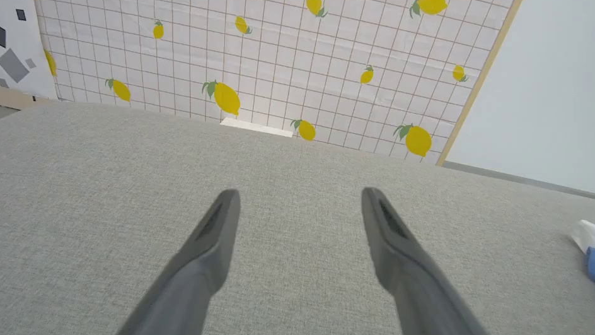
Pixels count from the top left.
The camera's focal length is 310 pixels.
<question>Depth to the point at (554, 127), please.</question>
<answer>106.1 cm.</answer>
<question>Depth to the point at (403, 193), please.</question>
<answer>34.2 cm.</answer>
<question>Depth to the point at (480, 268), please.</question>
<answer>26.1 cm.</answer>
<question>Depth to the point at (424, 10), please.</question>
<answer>76.2 cm.</answer>
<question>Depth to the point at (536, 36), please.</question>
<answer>93.1 cm.</answer>
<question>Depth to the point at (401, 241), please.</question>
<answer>8.2 cm.</answer>
